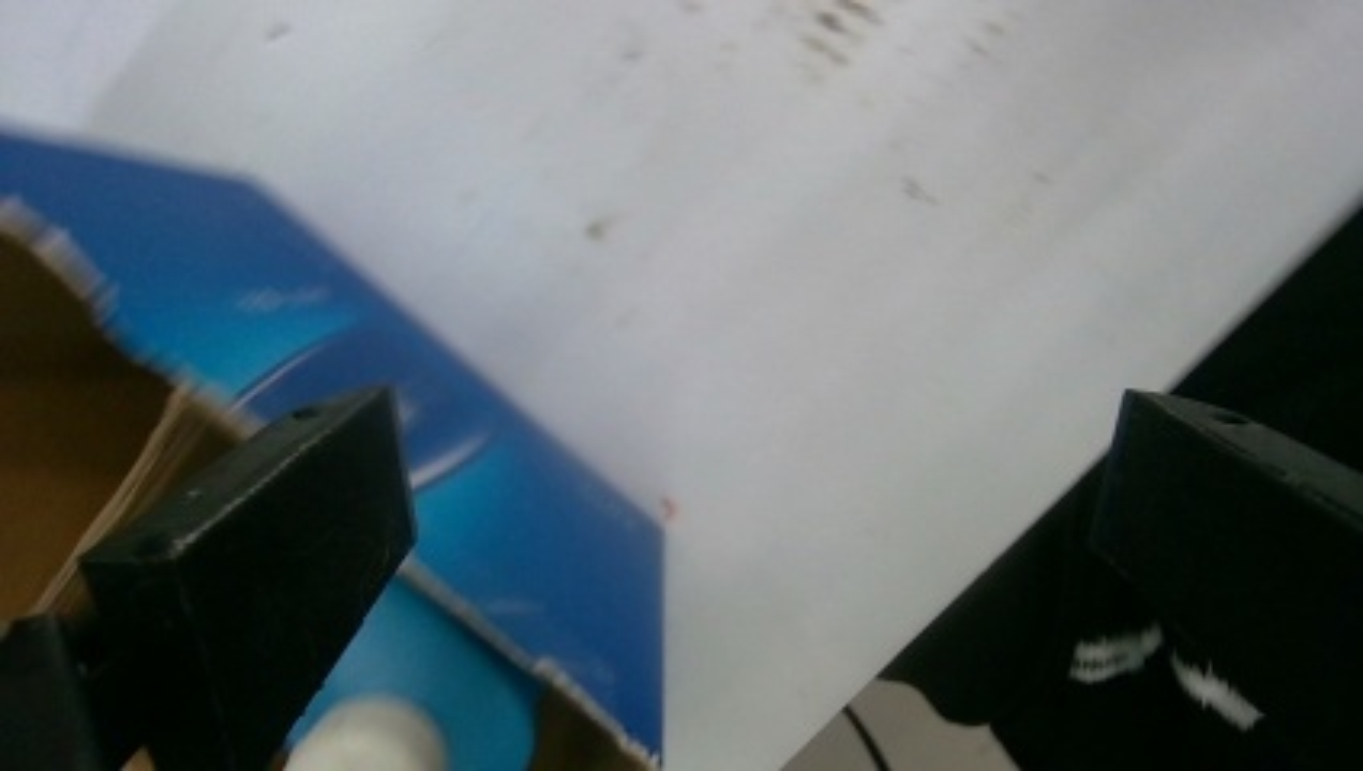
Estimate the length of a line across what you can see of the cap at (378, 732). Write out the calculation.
Actual span ≈ 2.7 cm
Edge pixels: (310, 732), (438, 732)
Apparent span = 438 − 310 = 128 px
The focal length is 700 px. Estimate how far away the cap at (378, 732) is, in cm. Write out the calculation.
Distance = focal length × actual span / apparent span = 700 × 2.7 / 128 = 14.8 cm
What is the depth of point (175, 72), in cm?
29.2
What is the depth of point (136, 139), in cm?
29.7
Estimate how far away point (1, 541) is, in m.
0.203
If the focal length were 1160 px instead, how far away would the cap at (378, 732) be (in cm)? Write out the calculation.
Distance = focal length × actual span / apparent span = 1160 × 2.7 / 128 = 24.5 cm
